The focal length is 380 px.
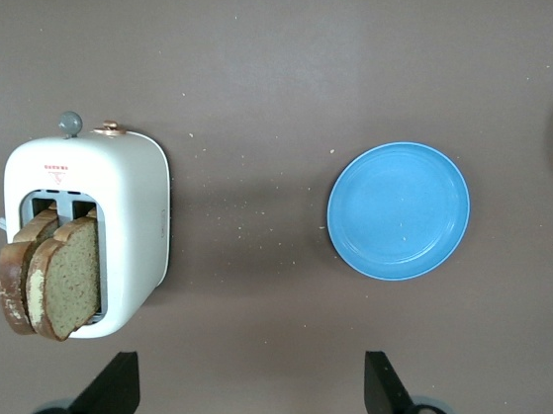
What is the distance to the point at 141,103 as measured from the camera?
0.53m

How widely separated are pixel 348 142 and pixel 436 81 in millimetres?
141

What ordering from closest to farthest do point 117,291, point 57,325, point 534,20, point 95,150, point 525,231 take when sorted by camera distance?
point 57,325 → point 95,150 → point 117,291 → point 534,20 → point 525,231

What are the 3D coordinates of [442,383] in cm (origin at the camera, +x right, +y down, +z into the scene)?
(27.3, 29.1, 61.8)

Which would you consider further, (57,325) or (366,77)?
(366,77)

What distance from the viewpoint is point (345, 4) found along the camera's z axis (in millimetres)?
496

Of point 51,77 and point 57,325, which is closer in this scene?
point 57,325

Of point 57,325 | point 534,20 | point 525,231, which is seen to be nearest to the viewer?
point 57,325

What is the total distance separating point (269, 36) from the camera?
50.5 cm

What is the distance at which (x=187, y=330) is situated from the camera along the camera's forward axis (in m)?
0.60

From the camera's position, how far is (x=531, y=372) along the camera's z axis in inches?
24.09

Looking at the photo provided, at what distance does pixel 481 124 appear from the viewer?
1.729 feet

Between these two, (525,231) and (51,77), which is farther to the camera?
(525,231)

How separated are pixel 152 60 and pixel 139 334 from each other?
1.351 feet

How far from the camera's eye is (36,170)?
15.06 inches

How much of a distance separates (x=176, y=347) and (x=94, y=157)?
13.96 inches

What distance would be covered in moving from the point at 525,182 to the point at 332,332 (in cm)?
36.0

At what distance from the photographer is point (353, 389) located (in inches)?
24.50

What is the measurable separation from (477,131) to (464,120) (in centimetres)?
2.5

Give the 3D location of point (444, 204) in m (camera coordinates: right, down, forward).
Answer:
(0.239, -0.004, 0.542)

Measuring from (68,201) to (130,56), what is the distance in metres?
0.23

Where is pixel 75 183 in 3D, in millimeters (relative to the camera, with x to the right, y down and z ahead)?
(-203, -24, 386)

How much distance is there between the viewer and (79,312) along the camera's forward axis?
0.39 meters
